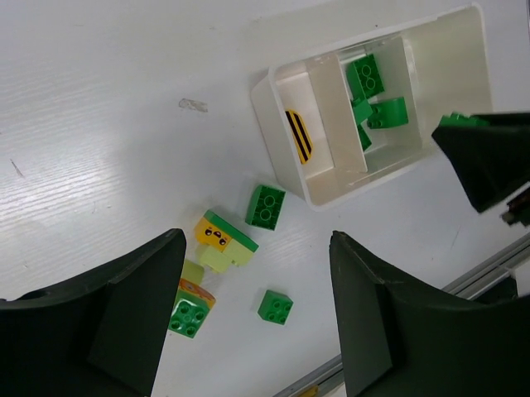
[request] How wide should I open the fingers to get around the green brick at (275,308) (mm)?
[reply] 36 mm
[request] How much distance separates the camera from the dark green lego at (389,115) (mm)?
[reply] 387 mm
